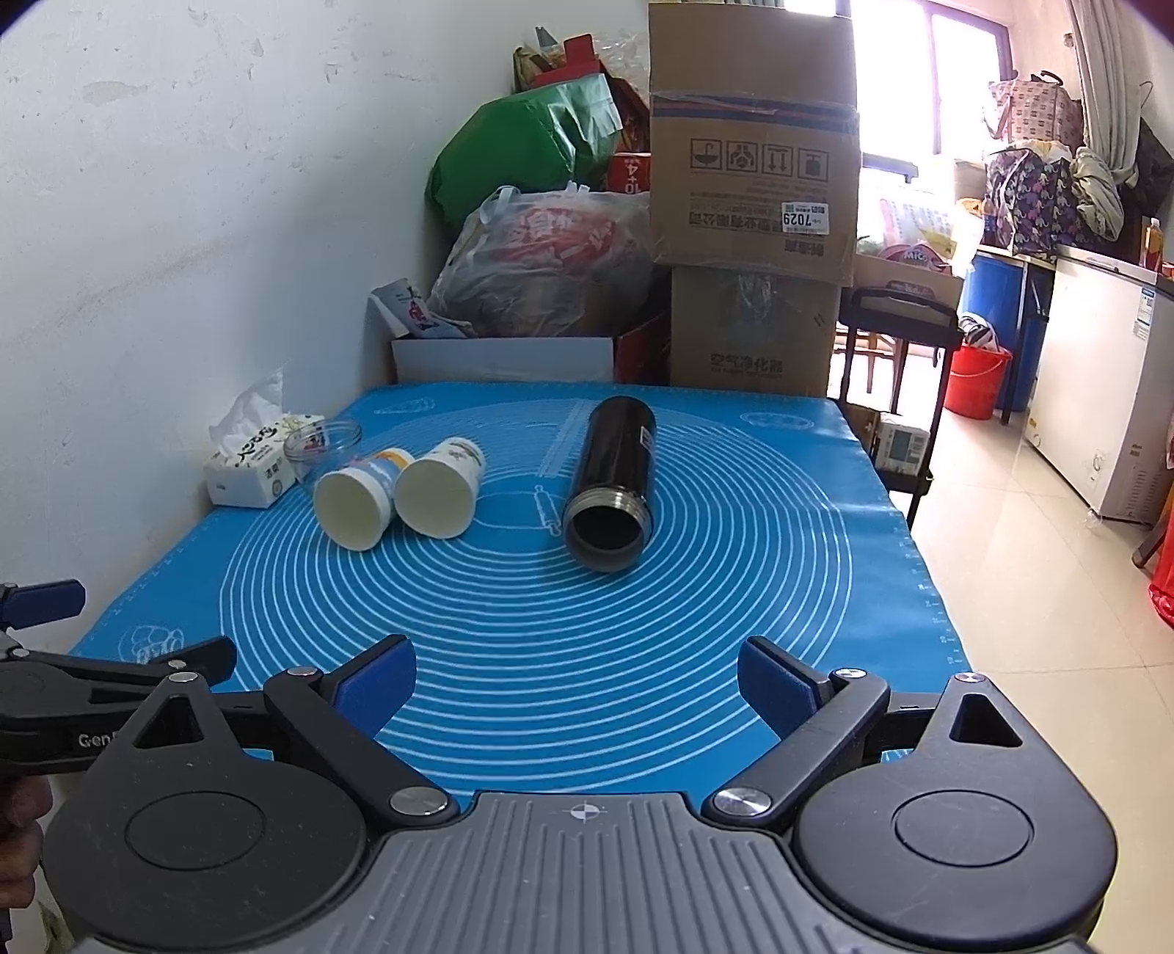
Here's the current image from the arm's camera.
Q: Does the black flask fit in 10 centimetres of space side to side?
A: yes
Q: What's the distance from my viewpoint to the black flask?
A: about 38.0 centimetres
